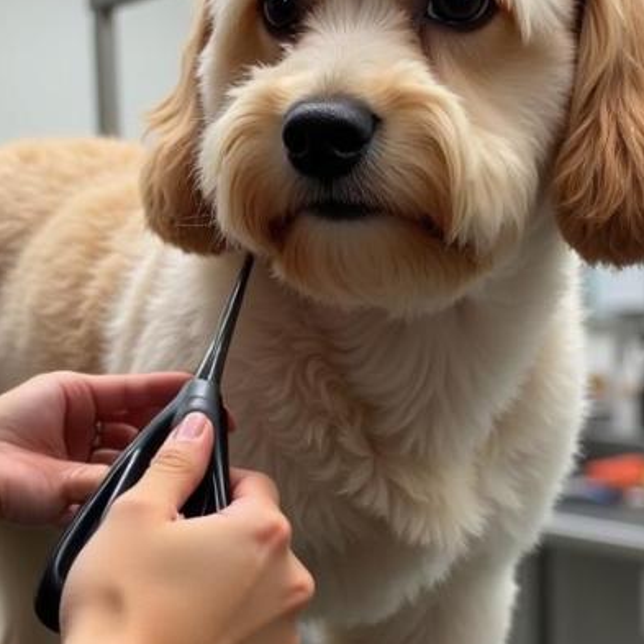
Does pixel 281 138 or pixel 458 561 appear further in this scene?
pixel 458 561

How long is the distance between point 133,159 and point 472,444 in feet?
1.96

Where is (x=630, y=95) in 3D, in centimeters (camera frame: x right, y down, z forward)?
(21, -16, 116)

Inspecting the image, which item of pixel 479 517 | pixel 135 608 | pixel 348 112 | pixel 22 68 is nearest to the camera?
pixel 135 608

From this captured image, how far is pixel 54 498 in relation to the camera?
113 cm

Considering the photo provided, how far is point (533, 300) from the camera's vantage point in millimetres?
1257

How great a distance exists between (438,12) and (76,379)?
367 mm

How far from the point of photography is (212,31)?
128 centimetres

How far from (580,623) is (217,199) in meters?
3.71

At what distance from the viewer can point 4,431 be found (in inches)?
45.1

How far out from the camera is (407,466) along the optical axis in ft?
3.99

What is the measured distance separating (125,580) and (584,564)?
393cm

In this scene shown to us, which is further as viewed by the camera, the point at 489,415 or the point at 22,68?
the point at 22,68

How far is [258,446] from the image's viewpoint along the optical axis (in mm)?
1203

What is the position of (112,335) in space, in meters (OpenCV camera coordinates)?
(-0.18, 0.01, 1.40)

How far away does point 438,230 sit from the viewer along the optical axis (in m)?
1.10

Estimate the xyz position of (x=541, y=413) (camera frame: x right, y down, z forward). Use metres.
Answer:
(0.17, 0.07, 1.32)

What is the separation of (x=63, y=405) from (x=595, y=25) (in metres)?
0.47

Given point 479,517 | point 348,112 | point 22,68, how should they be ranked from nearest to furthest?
point 348,112 → point 479,517 → point 22,68

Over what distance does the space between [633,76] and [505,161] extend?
122 millimetres

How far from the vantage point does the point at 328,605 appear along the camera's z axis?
126 centimetres

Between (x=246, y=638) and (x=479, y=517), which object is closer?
(x=246, y=638)

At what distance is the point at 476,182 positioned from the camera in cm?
108
